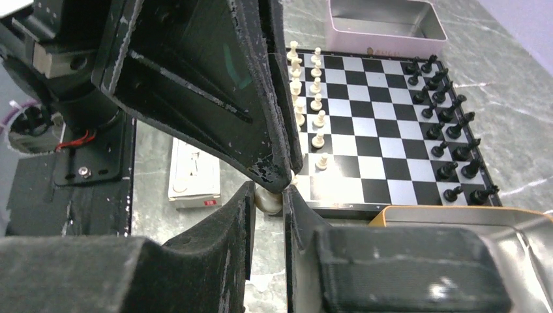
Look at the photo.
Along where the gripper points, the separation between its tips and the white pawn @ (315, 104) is 22.2 cm.
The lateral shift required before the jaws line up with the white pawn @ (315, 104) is 5.2 cm to the right.
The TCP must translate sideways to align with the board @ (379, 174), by 12.5 cm to the right.
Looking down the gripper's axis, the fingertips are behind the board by 12.5 cm.
